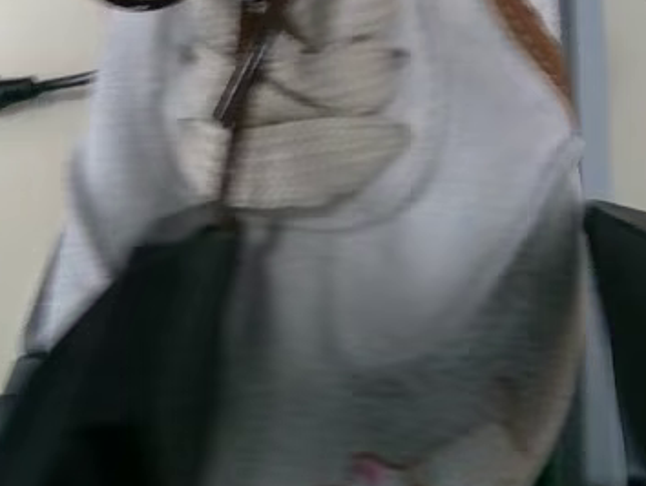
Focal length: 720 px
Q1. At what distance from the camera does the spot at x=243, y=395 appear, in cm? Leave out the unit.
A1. 9.7

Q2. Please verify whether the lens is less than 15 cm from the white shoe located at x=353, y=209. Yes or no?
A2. Yes

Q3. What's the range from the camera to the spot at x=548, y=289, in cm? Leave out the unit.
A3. 9.5

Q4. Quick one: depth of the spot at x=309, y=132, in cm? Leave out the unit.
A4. 9.6

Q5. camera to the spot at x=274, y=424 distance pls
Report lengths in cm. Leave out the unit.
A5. 9.7

